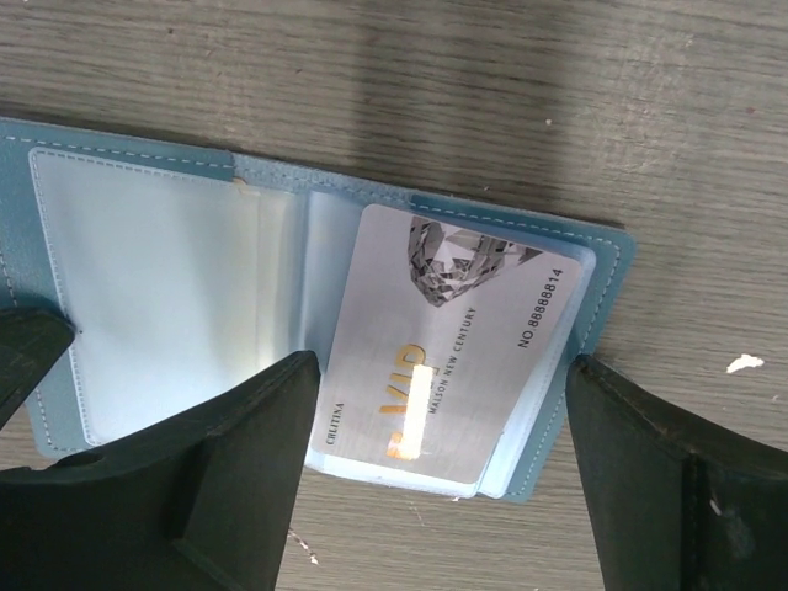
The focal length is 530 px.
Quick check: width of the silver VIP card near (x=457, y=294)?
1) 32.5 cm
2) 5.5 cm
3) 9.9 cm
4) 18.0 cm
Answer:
2) 5.5 cm
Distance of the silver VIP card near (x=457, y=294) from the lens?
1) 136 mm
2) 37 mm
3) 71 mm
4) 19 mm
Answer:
1) 136 mm
